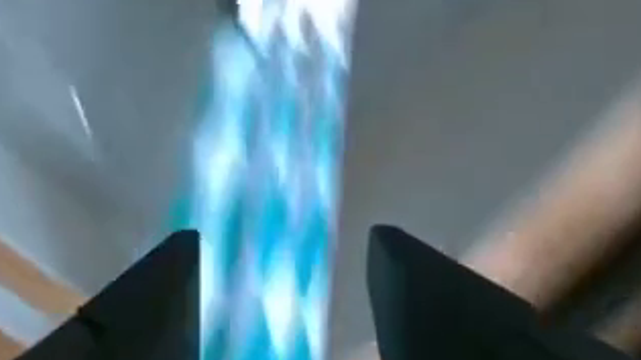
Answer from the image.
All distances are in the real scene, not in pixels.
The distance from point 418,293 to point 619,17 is 7.0 inches.
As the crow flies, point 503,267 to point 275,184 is 6.0 inches.
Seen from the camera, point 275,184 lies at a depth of 6.7 inches.
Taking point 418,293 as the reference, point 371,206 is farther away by 6.7 inches.
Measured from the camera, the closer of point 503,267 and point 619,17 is point 619,17.
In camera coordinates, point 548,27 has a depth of 9.4 inches.
